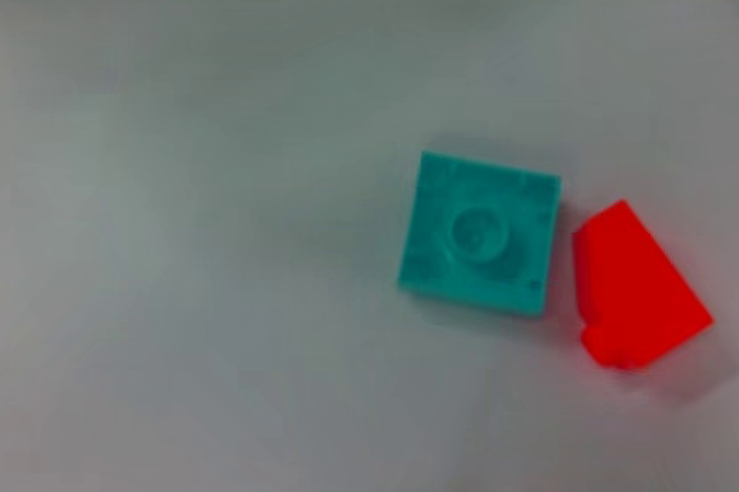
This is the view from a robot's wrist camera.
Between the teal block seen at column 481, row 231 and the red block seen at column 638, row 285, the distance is 35 mm.
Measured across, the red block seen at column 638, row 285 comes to 23 mm.
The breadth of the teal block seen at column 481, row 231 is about 33 mm.
